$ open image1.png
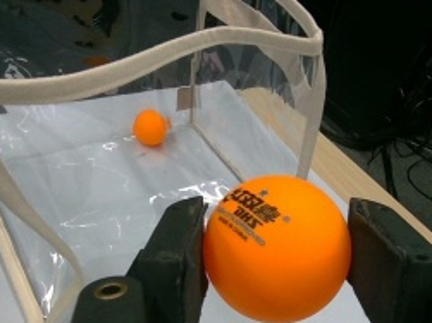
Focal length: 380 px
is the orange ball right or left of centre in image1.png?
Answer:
Left.
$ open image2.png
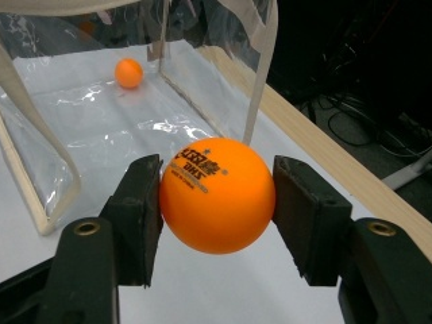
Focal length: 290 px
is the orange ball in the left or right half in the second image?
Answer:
Left.
